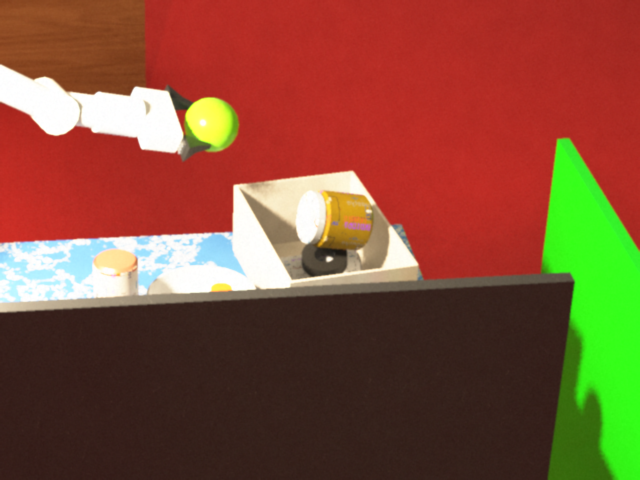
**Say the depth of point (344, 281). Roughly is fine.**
About 2.5 metres.

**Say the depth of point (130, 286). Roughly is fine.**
About 2.5 metres.

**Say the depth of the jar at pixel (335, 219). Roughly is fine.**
About 2.6 metres.

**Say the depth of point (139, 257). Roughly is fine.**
About 2.7 metres.

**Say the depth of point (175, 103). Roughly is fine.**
About 2.6 metres.

